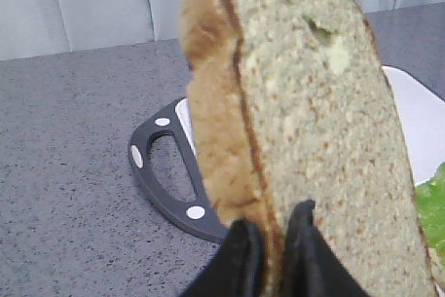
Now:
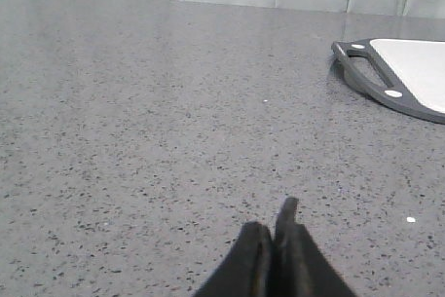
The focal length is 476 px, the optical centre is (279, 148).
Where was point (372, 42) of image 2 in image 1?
[178, 108]
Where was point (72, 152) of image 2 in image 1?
out of view
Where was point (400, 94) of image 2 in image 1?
[203, 212]
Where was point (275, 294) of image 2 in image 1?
on the gripper
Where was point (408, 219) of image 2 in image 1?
out of view
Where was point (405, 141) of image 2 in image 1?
hidden
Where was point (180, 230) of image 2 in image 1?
out of view
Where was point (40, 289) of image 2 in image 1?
out of view
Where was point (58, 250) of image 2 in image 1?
out of view
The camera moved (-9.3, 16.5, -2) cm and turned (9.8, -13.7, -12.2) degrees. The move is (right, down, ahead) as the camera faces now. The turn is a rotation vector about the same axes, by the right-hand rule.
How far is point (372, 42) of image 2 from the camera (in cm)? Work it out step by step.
In image 1: (178, 108)
Lens distortion: small
With the camera's turn undone = (178, 108) rotated by (-9.8, 13.7, 12.2) degrees = (295, 181)
Shift in y = 181 - 42 = 139 px
Pixels from centre = 181 - 148 = 33 px
Depth = (focal length * move down - pixels from centre * move ahead) / shift = (476 * 16.5 - 33 * (-2)) / 139 = (7854 - (-66)) / 139 = 7920 / 139 = 57.0 cm
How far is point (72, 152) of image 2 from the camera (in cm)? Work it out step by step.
In image 1: out of view, so can't triangulate
Depth by eye ~ 29.7 cm
